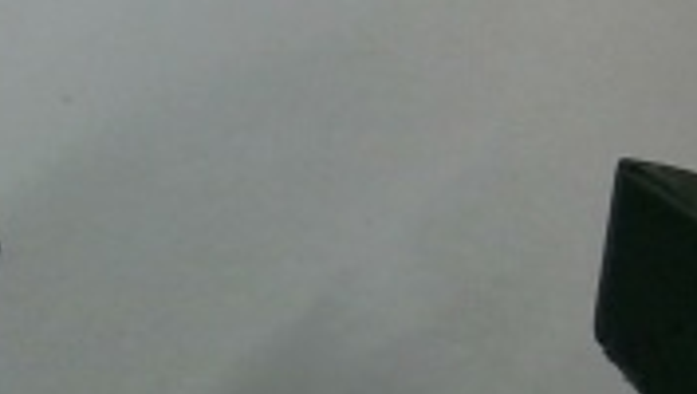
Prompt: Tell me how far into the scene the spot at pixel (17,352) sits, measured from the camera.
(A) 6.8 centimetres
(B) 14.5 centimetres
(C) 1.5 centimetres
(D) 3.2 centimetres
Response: (B)

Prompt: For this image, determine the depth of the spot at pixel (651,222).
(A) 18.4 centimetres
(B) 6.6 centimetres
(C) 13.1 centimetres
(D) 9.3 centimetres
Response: (D)

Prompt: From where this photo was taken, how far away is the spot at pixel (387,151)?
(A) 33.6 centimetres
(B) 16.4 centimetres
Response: (B)

